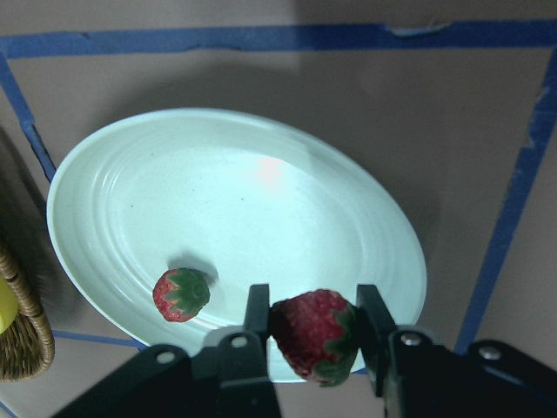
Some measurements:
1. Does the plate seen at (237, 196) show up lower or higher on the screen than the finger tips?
higher
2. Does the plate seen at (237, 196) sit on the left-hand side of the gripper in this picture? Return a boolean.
true
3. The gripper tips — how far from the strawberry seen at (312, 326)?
28 mm
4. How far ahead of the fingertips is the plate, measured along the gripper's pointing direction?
52 mm
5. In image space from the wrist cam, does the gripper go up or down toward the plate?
up
